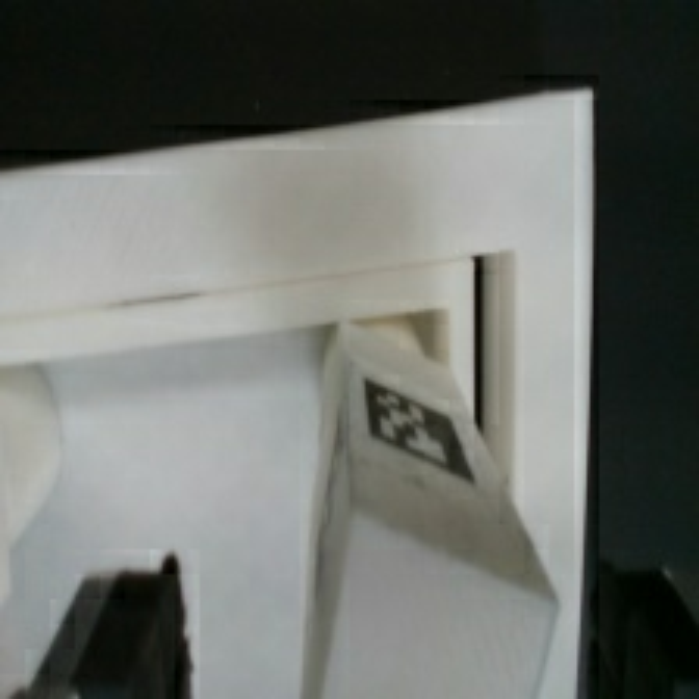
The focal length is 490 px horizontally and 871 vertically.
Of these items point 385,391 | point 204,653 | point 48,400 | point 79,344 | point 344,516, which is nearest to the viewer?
point 344,516

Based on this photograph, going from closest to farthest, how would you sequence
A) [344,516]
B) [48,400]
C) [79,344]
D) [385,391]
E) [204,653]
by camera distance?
[344,516]
[385,391]
[79,344]
[48,400]
[204,653]

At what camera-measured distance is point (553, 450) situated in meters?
0.133

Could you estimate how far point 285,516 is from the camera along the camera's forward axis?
16.2 centimetres

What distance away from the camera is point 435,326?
0.434 feet

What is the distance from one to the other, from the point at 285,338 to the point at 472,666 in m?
0.095

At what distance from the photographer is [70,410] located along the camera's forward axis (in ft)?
0.504

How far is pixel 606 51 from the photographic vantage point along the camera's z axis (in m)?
0.147

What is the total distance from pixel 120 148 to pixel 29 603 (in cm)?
9.2

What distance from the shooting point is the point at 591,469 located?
6.59 inches

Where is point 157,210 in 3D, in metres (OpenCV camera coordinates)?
(-0.047, -0.018, 0.118)

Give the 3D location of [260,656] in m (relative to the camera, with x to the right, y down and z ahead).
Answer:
(-0.032, 0.060, 0.170)

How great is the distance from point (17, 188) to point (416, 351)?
0.328 feet

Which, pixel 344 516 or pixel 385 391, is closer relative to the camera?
pixel 344 516

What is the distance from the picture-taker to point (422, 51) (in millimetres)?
144

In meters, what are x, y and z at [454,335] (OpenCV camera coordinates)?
(0.026, -0.001, 0.127)

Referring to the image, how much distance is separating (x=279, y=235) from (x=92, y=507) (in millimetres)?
88

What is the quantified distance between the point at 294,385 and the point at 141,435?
0.049m

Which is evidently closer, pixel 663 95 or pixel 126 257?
pixel 126 257

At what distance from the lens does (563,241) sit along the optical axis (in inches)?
4.90

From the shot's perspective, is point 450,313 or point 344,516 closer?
point 344,516

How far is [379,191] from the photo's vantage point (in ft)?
0.395

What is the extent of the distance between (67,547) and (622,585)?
0.525 ft
